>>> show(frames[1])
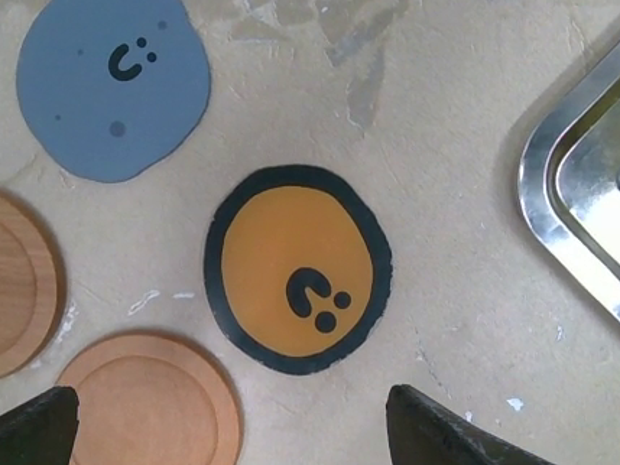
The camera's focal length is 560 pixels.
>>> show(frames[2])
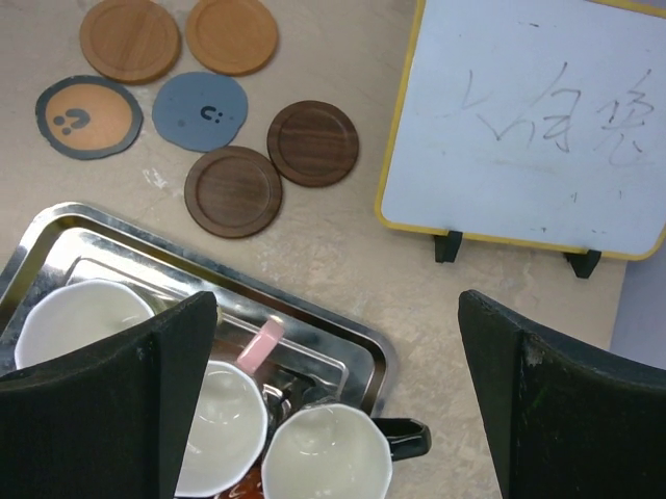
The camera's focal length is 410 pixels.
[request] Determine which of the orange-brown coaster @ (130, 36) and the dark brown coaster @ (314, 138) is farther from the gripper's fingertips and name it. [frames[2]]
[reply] The orange-brown coaster.
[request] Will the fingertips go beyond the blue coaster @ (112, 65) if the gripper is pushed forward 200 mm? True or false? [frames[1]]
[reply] True.
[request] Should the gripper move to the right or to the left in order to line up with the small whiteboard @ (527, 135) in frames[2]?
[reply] Right.
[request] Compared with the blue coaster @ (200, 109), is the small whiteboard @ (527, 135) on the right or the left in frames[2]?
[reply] Right.
